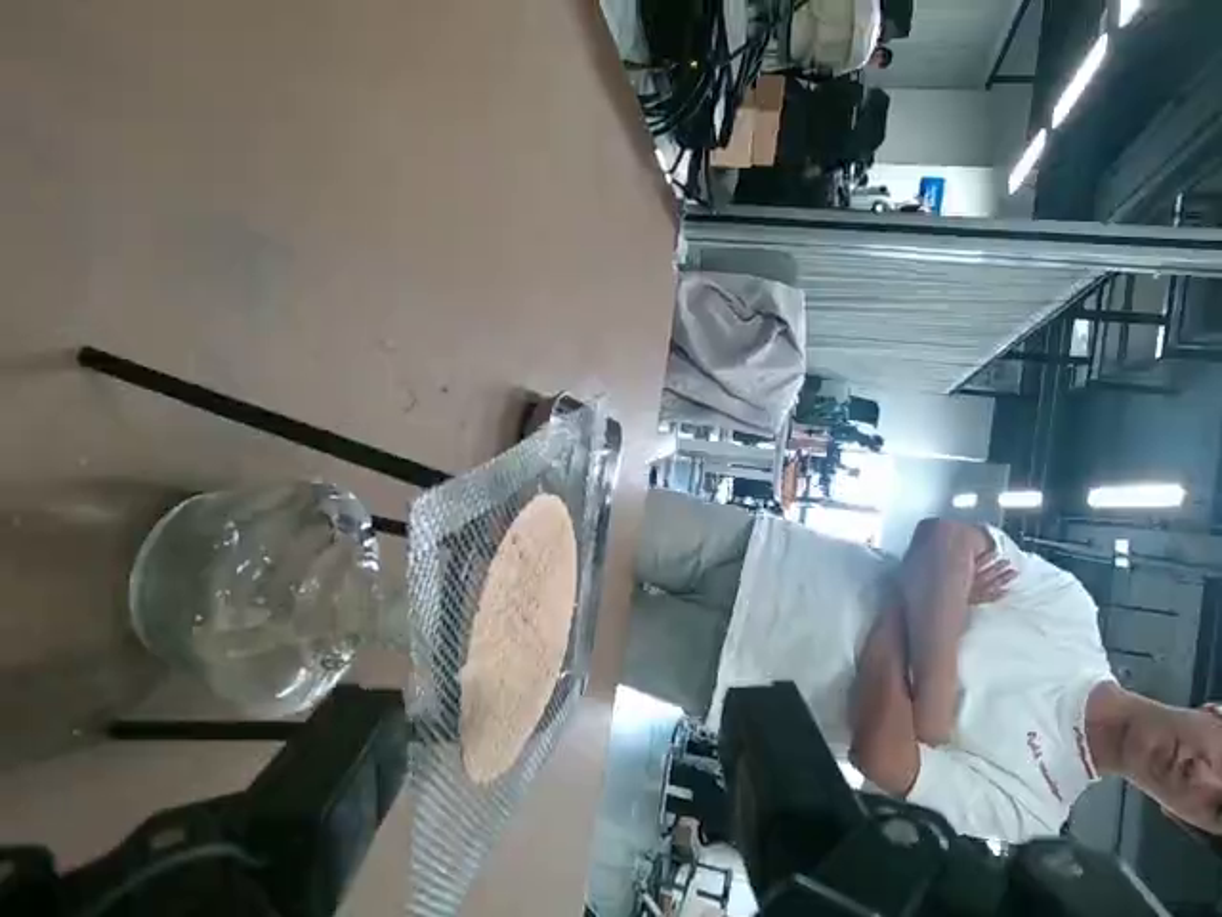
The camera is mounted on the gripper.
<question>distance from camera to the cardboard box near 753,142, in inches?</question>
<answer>101</answer>
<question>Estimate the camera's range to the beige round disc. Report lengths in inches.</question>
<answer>8</answer>
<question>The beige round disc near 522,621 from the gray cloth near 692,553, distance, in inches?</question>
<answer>40</answer>
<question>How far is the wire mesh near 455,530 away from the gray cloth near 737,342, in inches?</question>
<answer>63</answer>
